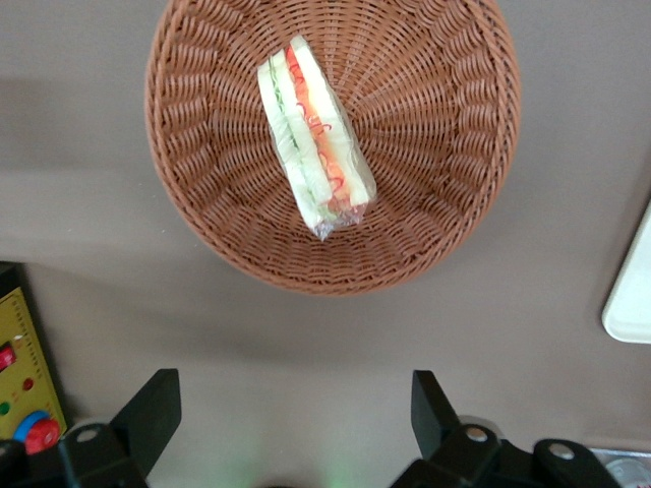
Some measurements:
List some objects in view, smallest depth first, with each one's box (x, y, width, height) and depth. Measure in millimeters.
1. wrapped sandwich: [257, 36, 119, 204], 261 mm
2. brown wicker basket: [145, 0, 375, 295], 331 mm
3. yellow control box: [0, 263, 67, 190], 467 mm

